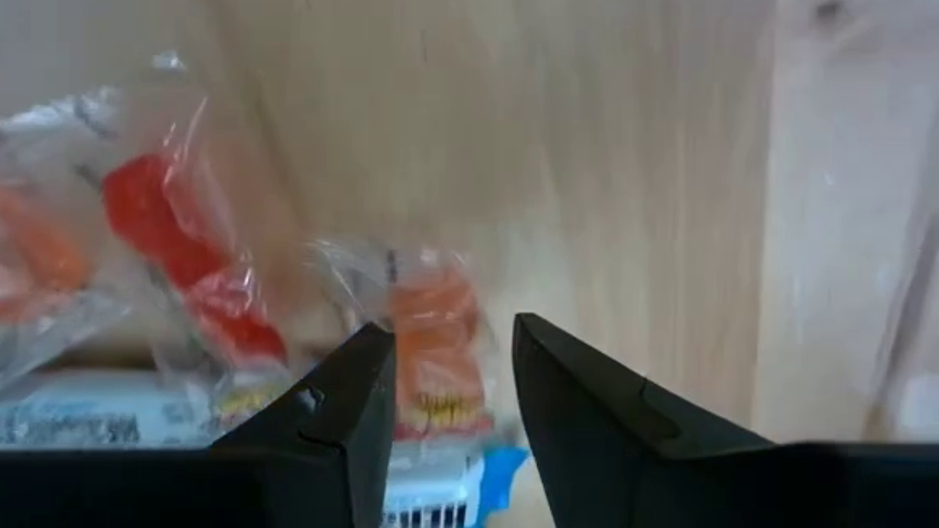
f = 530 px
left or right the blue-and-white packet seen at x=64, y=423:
left
